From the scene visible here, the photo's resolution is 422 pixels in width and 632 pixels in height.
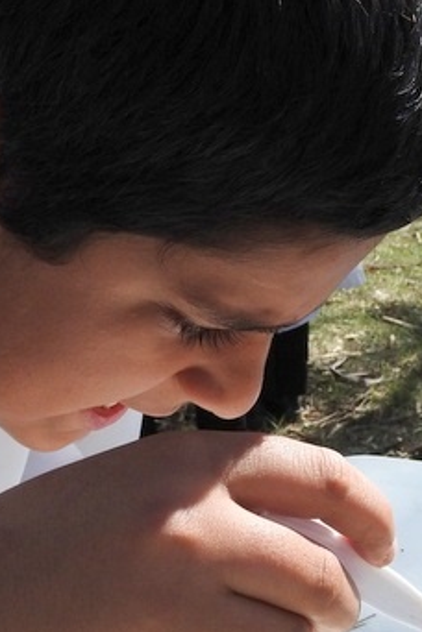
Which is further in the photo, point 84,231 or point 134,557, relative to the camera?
point 84,231

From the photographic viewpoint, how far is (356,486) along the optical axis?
0.55 m

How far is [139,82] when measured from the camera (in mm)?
562

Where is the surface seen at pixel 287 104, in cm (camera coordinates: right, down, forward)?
(3, -10, 55)

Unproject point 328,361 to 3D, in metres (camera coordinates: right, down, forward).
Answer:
(0.26, 0.10, 2.69)

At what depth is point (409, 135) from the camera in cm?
59

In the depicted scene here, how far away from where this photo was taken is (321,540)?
0.55 meters

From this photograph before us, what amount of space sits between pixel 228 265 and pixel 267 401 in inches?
71.6

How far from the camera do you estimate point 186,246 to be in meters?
0.61

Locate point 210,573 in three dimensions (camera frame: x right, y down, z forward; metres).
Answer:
(0.00, 0.10, 0.49)

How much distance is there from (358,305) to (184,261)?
2.42 meters

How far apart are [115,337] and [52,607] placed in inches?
7.7

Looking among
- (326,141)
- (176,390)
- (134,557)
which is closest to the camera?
(134,557)

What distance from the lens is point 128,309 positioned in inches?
25.0

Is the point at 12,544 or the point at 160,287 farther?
the point at 160,287

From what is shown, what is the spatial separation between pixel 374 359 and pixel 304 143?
212cm

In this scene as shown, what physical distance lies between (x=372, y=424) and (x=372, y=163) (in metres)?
1.83

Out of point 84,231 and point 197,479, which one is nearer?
point 197,479

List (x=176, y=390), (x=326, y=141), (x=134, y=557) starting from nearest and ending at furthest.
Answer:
1. (x=134, y=557)
2. (x=326, y=141)
3. (x=176, y=390)

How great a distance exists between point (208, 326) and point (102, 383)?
0.27 feet

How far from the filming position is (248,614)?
19.4 inches

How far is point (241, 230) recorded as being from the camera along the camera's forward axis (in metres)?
0.60

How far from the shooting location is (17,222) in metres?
0.64
